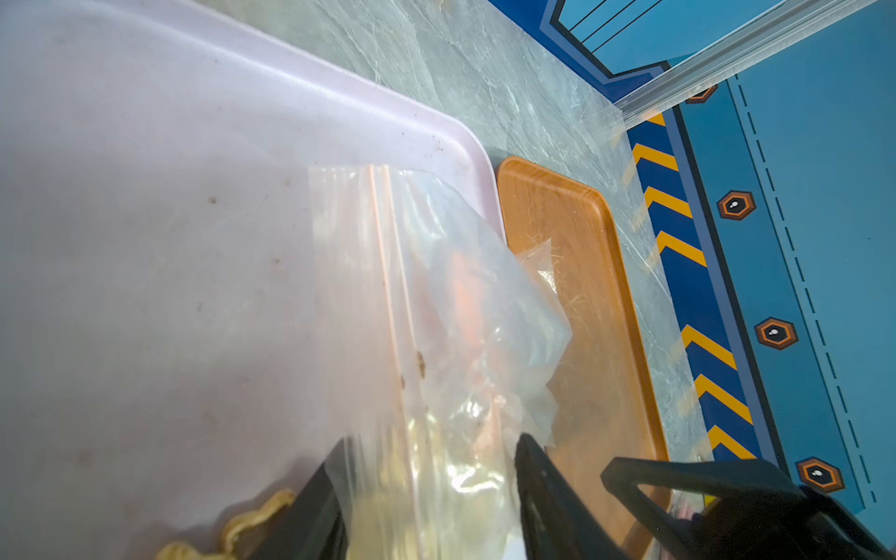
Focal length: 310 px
Input: Would the hand remain short of the orange-brown tray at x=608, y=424 following a 30 cm forward move along its axis? Yes or no?
Output: no
Input: Do we move right or left to line up with the orange-brown tray?
Output: right
